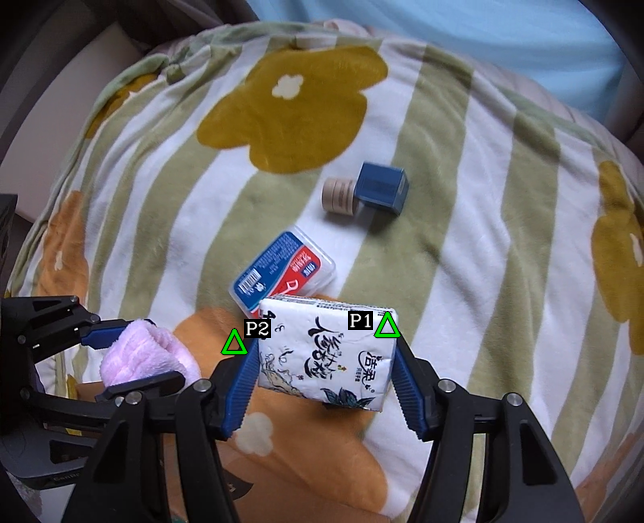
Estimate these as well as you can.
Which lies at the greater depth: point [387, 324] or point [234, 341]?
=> Point [234, 341]
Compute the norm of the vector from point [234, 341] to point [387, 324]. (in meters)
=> Roughly 0.148 m
